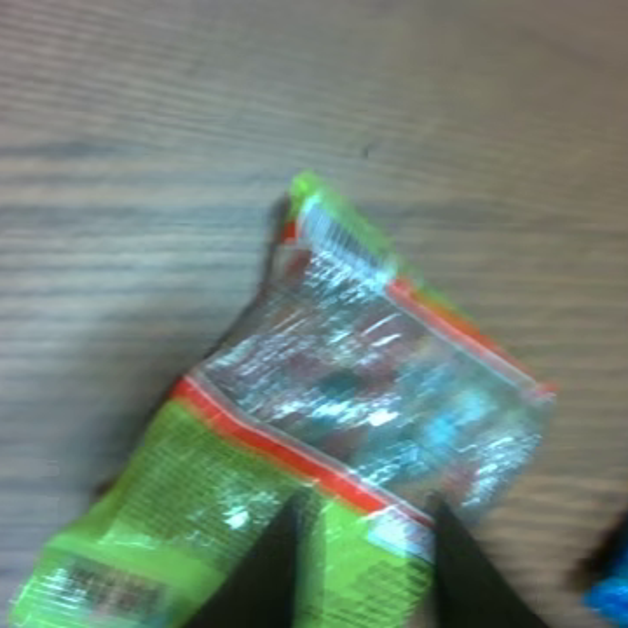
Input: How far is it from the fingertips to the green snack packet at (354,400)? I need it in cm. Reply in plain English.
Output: About 10.4 cm from the green snack packet at (354,400).
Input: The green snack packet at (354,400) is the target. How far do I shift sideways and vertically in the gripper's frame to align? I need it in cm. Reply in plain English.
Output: To center the green snack packet at (354,400) on the tool axis, the gripper moves 0.3 cm to the left and 4.0 cm down.
